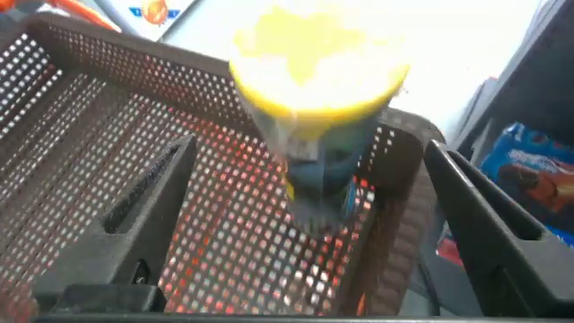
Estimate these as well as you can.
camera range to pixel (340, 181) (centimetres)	14
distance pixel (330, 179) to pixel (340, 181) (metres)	0.01
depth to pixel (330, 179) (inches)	5
